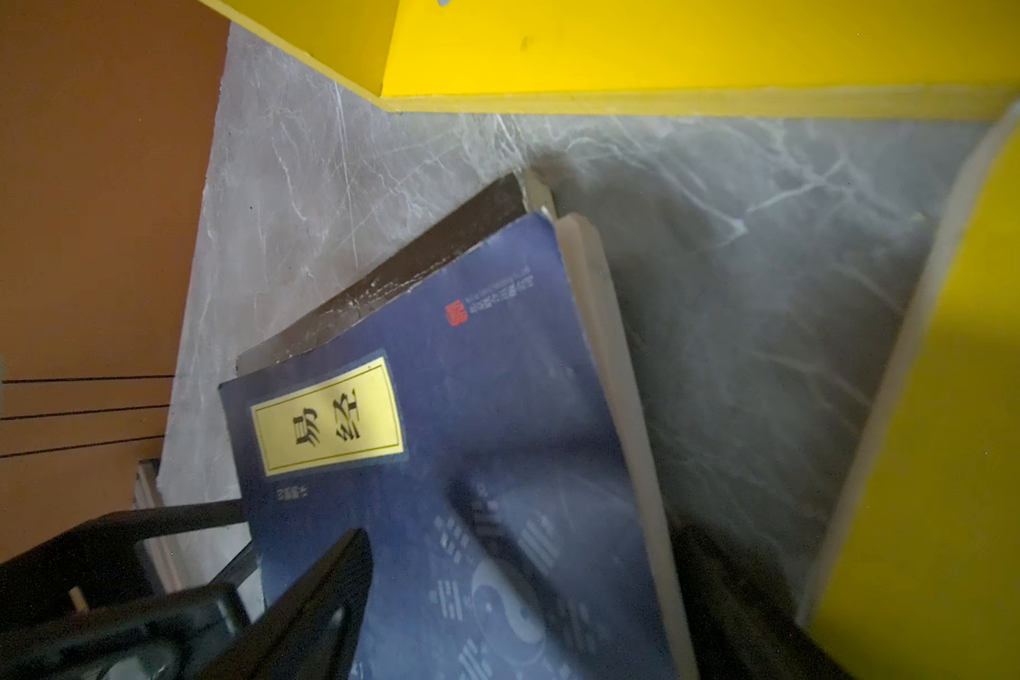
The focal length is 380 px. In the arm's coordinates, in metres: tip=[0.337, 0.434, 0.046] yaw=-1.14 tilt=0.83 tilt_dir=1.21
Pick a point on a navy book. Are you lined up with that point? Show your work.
Navy book: at (451, 430)
Spot straight below the gripper: (516, 548)
Gap right in the image ≈ -0.021 m
Gap up in the image ≈ 0.025 m
Image right, in the arm's axes = (cos(yaw), sin(yaw)) = (cos(-1.14), sin(-1.14)) = (0.418, -0.909)
Image up, in the arm's axes = (-sin(yaw), cos(yaw)) = (0.909, 0.418)
Move = gap right × image right + gap up × image up = -0.021 × (0.418, -0.909) + 0.025 × (0.909, 0.418) = (0.014, 0.030) m
New position = tip + move = (0.337, 0.434) + (0.014, 0.030) = (0.351, 0.464) m
Length of the move = √(0.014² + 0.030²) = 0.033 m
Lined up (within 0.02 m)? 0.033 ≥ 0.02, so no
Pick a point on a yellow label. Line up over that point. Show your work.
Yellow label: at (331, 423)
Spot straight below the gripper: (516, 548)
Gap right in the image ≈ -0.082 m
Gap up in the image ≈ 0.022 m
Image right, in the arm's axes = (cos(yaw), sin(yaw)) = (cos(-1.14), sin(-1.14)) = (0.418, -0.909)
Image up, in the arm's axes = (-sin(yaw), cos(yaw)) = (0.909, 0.418)
Move = gap right × image right + gap up × image up = -0.082 × (0.418, -0.909) + 0.022 × (0.909, 0.418) = (-0.014, 0.084) m
New position = tip + move = (0.337, 0.434) + (-0.014, 0.084) = (0.323, 0.518) m
Length of the move = √((-0.014)² + 0.084²) = 0.085 m
Lined up before moving (within 0.02 m)? 0.085 ≥ 0.02, so no
